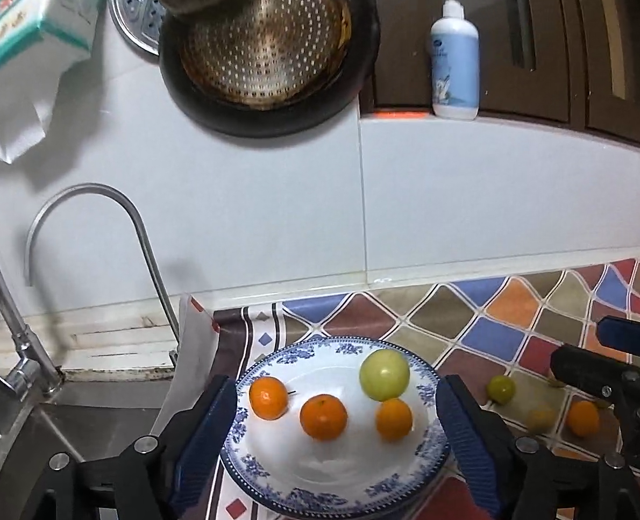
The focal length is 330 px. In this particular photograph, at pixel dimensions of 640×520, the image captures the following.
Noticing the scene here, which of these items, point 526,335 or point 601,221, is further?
point 601,221

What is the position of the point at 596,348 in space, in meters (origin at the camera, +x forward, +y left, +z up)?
(0.294, -0.346, -0.101)

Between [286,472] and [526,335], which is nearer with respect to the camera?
[286,472]

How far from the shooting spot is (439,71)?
1.082 ft

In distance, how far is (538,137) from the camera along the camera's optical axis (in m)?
0.342

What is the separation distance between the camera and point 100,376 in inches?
14.49

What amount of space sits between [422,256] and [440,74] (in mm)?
232

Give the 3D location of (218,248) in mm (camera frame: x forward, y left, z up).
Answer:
(386, 123, 16)

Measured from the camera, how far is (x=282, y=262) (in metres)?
0.400

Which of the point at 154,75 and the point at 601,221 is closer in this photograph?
the point at 154,75

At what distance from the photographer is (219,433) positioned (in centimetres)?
9.1

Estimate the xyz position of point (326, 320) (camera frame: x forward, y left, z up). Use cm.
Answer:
(39.7, -0.7, -7.3)

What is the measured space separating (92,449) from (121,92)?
41.2 cm

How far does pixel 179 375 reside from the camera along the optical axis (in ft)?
0.943

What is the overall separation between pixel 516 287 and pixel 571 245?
5.84 inches

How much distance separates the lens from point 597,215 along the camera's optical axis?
391 mm

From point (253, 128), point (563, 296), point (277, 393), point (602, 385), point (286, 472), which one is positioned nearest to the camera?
point (602, 385)

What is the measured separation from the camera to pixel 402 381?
28.1cm

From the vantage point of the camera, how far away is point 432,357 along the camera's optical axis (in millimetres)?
338

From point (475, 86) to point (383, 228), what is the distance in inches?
8.49

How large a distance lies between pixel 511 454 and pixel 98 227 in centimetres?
45.9

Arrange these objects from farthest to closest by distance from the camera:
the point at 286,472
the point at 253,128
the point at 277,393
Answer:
the point at 253,128 > the point at 277,393 > the point at 286,472

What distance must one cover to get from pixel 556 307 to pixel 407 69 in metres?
0.389
